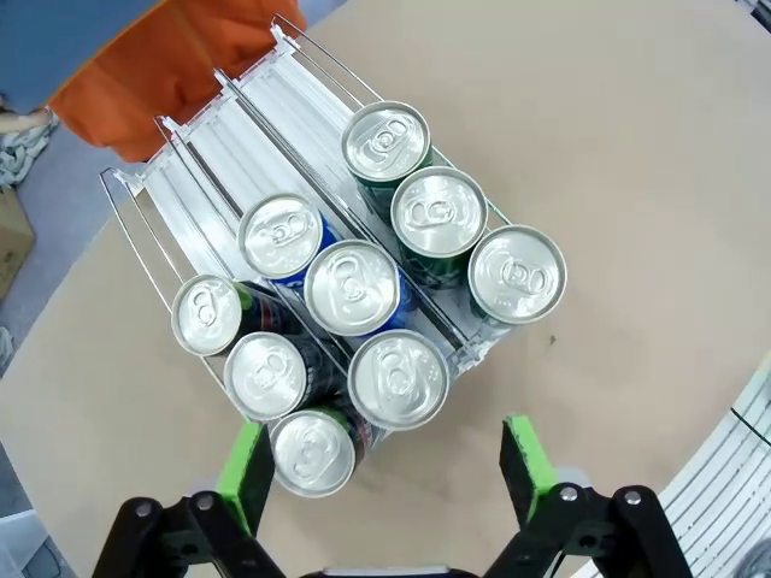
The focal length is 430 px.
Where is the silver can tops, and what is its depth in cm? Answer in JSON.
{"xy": [349, 285], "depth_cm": 22.7}
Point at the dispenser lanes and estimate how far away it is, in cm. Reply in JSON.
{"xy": [259, 116], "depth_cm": 40.2}
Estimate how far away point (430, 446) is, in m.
0.348
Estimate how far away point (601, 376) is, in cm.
33.7
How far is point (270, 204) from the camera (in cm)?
24.3
